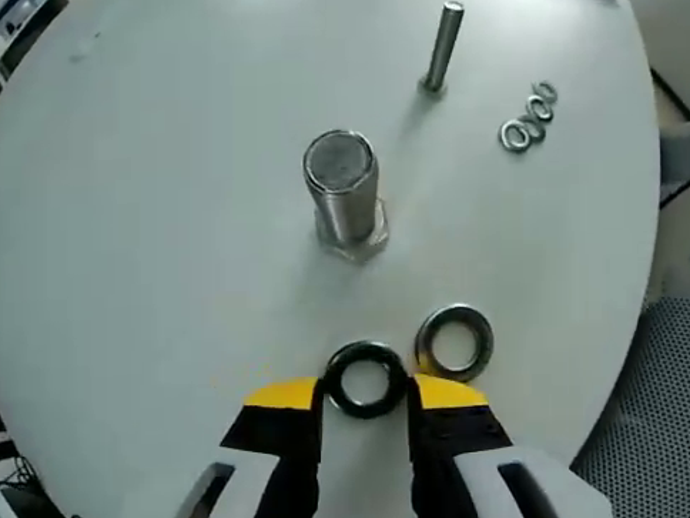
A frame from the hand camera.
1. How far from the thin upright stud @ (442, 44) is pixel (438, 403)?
Close to 5.7in.
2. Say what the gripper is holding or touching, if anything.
The gripper has a dark metal ring between its yellow-tipped jaws.
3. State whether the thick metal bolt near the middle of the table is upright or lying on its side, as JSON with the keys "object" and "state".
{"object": "thick metal bolt", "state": "upright"}
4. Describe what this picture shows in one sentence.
A gripper with yellow-tipped jaws reaches over a round white table that has two upright metal bolts, two larger metal rings and a few small metal rings on it.
